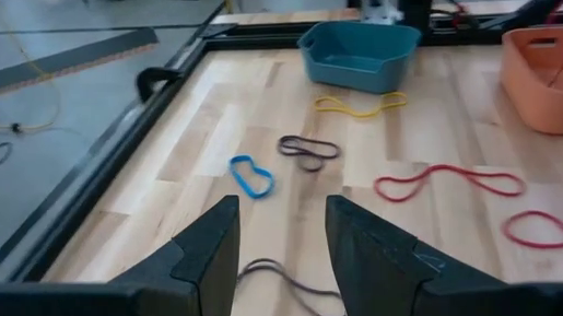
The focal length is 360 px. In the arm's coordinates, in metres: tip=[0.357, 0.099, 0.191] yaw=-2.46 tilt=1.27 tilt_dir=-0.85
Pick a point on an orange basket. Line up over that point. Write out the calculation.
Orange basket: at (555, 105)
Where the gripper would land: below the picture
Error right in the picture ≈ 0.284 m
Error up in the picture ≈ 0.236 m
Picture right, in the arm's axes = (cos(yaw), sin(yaw)) = (cos(-2.46), sin(-2.46)) = (-0.777, -0.630)
Picture up, in the arm's axes = (-sin(yaw), cos(yaw)) = (0.630, -0.777)
Move = error right × picture right + error up × picture up = 0.284 × (-0.777, -0.630) + 0.236 × (0.630, -0.777) = (-0.072, -0.362) m
New position = tip + move = (0.357, 0.099) + (-0.072, -0.362) = (0.285, -0.263) m
Distance to move = √((-0.072)² + (-0.362)²) = 0.369 m
Lined up before the move (within 0.02 m)? 0.369 ≥ 0.02, so no
